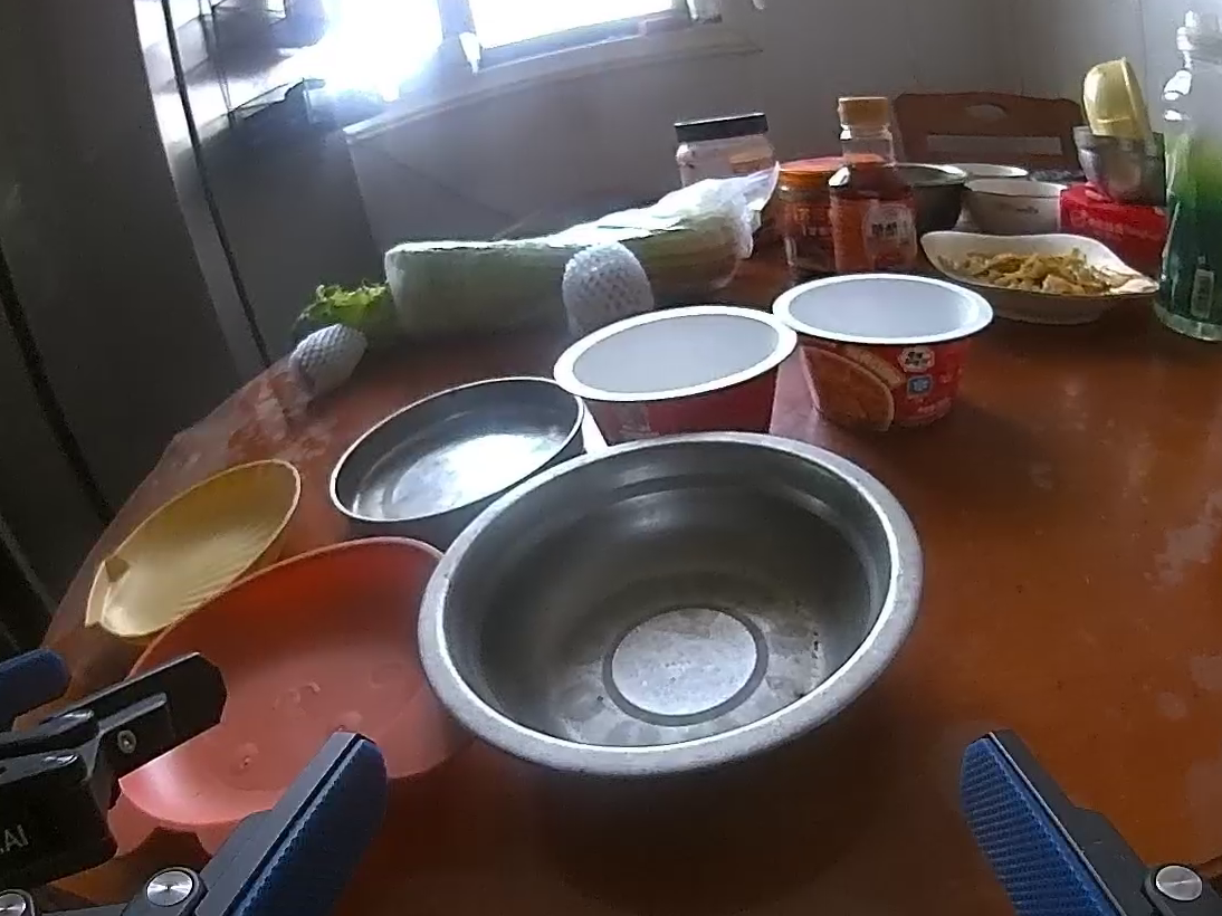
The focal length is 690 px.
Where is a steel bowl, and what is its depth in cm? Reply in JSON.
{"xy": [664, 608], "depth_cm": 24.1}
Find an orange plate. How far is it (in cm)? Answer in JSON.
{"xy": [309, 642], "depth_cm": 24.9}
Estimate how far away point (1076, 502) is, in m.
0.255
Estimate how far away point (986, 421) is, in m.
0.315
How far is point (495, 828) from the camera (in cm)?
18.2
